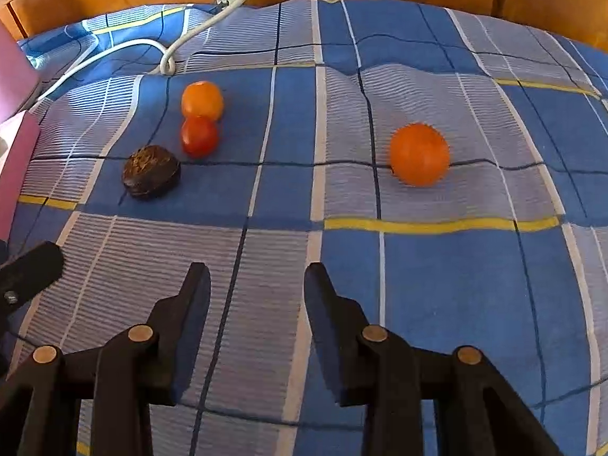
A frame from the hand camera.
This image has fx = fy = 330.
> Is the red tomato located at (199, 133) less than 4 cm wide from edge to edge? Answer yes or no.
yes
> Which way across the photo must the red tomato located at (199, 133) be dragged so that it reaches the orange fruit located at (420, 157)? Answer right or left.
right
